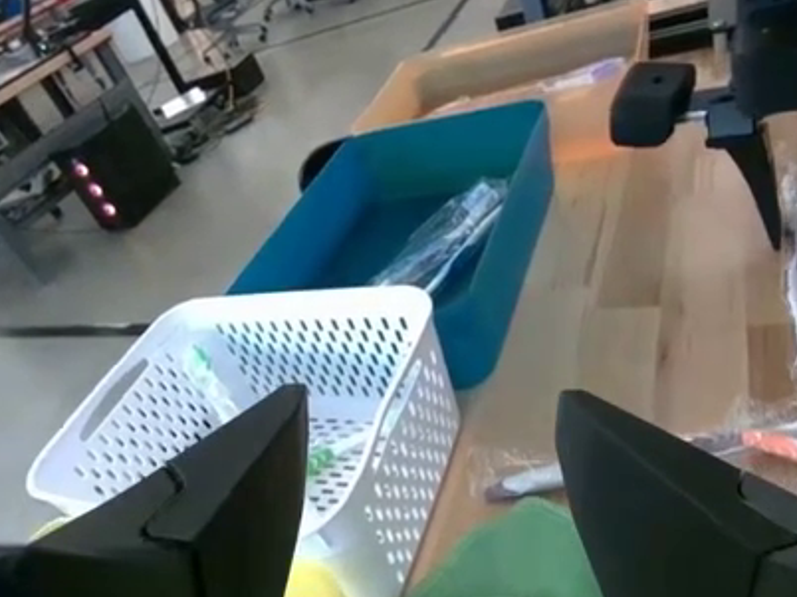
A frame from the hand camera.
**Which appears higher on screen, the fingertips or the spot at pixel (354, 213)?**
the spot at pixel (354, 213)

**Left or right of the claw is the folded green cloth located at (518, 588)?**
right

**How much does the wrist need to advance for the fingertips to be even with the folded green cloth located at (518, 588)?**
approximately 12 cm

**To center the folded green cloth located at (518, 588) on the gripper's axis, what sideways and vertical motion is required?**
5 cm right / 15 cm down

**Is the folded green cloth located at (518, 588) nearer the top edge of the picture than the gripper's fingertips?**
no

